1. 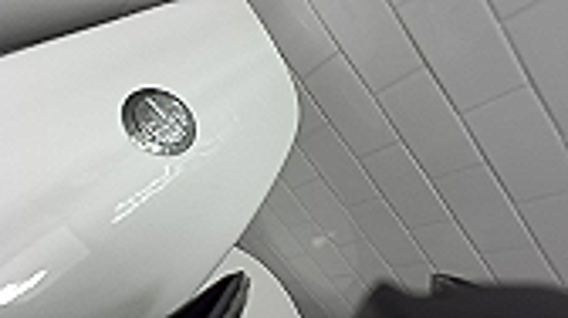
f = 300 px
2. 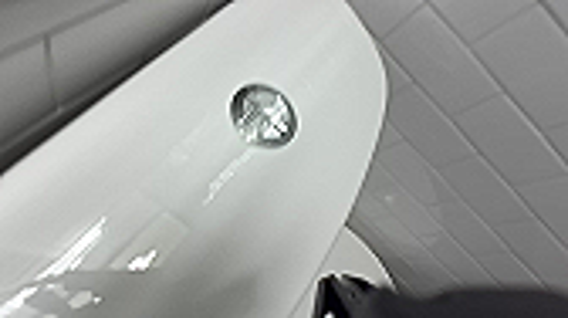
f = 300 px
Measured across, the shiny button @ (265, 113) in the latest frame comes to 2 inches.
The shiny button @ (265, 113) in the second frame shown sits 10 inches from the camera.
